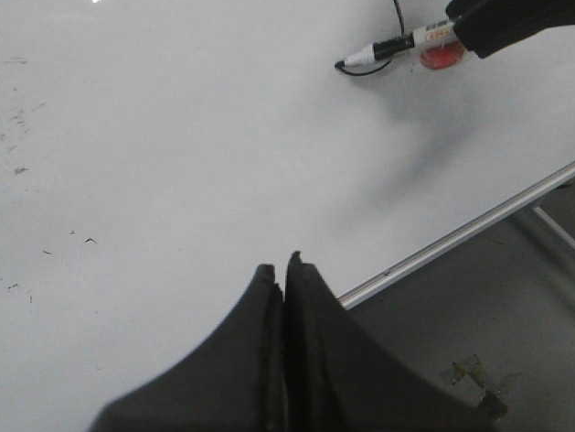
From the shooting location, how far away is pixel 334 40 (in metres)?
0.323

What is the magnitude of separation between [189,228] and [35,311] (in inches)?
4.45

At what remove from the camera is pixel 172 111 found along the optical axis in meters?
0.296

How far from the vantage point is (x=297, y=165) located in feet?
1.140

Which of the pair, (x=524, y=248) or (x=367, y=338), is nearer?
(x=367, y=338)

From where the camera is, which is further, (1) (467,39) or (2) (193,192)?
(2) (193,192)

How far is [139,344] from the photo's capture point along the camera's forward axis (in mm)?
347

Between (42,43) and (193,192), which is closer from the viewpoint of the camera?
(42,43)

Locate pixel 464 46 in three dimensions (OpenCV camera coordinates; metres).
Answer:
(0.114, -0.109, 0.284)

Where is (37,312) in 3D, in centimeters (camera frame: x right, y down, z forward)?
(-16.6, 6.4, 30.5)

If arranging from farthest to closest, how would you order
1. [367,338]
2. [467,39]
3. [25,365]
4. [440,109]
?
[440,109], [25,365], [467,39], [367,338]

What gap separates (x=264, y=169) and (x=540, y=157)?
11.56 inches

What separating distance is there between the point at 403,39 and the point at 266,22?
9.4cm

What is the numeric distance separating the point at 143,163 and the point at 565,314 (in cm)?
116.0

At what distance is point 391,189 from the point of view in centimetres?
39.1

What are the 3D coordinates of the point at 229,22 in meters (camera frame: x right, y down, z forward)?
(-0.038, -0.127, 0.290)

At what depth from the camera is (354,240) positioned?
15.60 inches

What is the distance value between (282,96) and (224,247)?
0.122 meters

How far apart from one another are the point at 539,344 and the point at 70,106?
3.838ft

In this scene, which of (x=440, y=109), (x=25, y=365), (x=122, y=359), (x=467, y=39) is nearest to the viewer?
(x=467, y=39)

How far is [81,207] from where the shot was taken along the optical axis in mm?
293

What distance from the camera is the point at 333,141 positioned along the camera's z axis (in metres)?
0.352

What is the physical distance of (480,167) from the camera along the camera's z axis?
0.421 m
